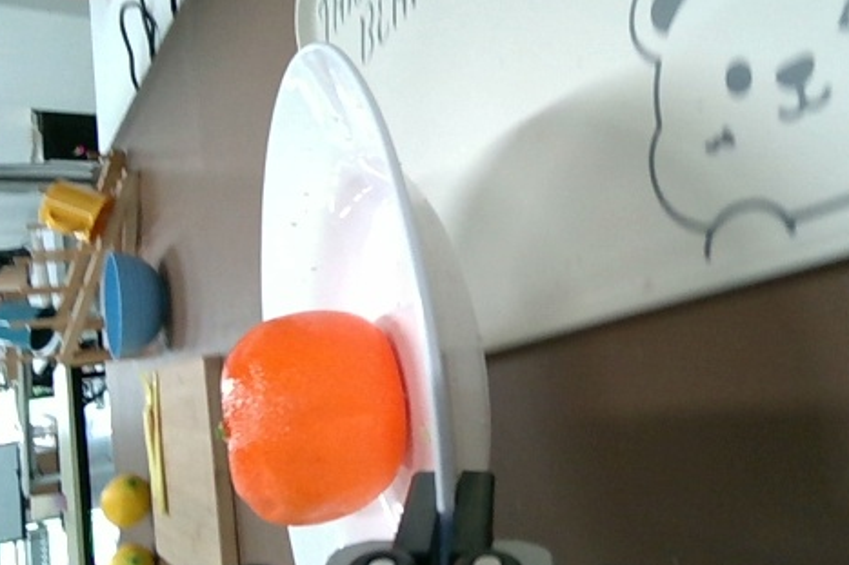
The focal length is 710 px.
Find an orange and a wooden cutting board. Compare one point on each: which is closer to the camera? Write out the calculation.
Orange: pixel (313, 393), depth ≈ 22.3 cm
Wooden cutting board: pixel (197, 544), depth ≈ 73.4 cm
Comparison: 22.3 < 73.4
Closer: orange
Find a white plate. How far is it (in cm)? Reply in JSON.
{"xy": [355, 244], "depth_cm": 26.8}
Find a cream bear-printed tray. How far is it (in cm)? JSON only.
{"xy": [673, 59], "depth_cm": 23.1}
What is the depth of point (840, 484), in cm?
19.1
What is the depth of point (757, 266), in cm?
20.8
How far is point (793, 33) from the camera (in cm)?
19.6
